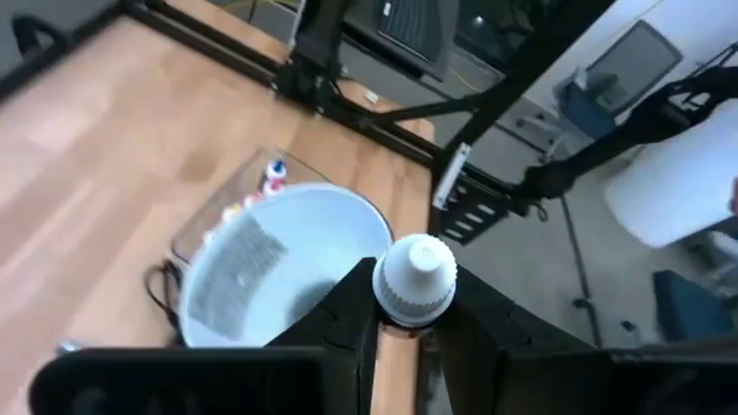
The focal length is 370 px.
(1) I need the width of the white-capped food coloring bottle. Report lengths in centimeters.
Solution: 2.0 centimetres.
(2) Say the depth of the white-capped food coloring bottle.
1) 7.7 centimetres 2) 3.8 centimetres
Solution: 1)
